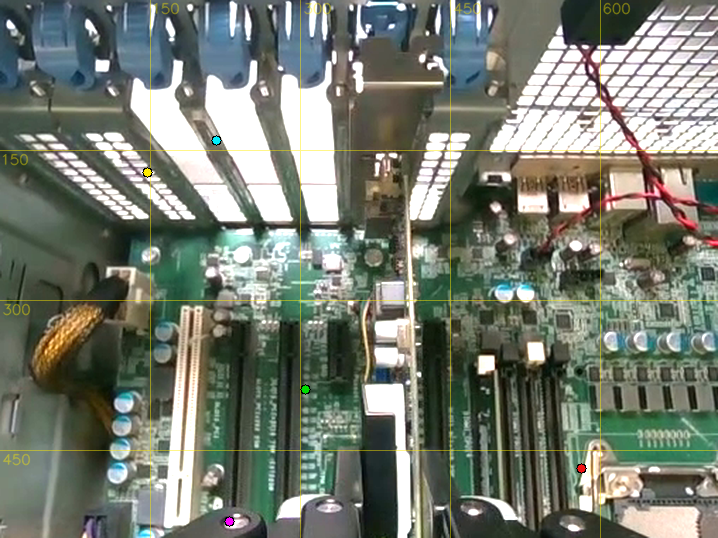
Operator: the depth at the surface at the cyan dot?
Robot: I'd say 16.8 cm.
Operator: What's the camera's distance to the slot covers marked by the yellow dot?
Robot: Close to 19.0 cm.
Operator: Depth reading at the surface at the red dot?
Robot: Depth: 23.1 cm.
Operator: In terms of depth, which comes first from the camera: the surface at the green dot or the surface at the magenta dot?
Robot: That's the surface at the magenta dot.
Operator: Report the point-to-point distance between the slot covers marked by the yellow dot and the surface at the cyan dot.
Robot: roughly 3.7 cm
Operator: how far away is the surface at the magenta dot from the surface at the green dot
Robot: Somewhere around 13.6 cm.
